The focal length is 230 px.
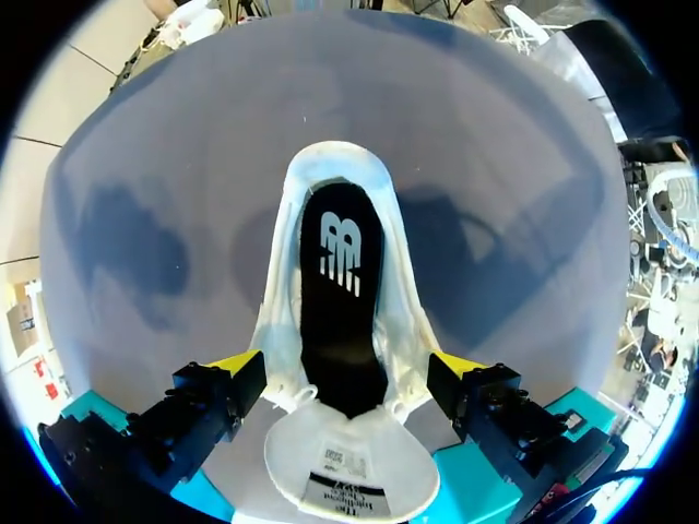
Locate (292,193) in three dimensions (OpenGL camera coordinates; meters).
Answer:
(-0.027, 0.036, -0.107)

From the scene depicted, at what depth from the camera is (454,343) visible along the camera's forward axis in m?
0.22

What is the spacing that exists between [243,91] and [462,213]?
0.27m

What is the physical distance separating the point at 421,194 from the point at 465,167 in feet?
0.21

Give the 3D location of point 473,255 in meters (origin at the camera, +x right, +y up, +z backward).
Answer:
(0.127, 0.012, -0.209)

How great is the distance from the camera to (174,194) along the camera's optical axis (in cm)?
19.2

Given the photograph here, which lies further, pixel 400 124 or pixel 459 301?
pixel 459 301

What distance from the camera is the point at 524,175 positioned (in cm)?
20.1

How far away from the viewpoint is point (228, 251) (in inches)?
7.93

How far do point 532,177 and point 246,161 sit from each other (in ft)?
1.07

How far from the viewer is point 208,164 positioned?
190 millimetres

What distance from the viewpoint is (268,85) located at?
18.2cm

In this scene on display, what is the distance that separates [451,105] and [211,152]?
0.27 metres

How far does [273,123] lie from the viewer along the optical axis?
18.9 cm

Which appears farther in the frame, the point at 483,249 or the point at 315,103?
the point at 483,249

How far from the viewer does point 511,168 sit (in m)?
0.20

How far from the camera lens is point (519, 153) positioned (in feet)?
0.65

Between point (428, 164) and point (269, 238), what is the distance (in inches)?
6.57

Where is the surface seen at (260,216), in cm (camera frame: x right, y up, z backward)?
(-8.0, 4.7, -19.9)

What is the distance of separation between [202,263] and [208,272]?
0.036 feet
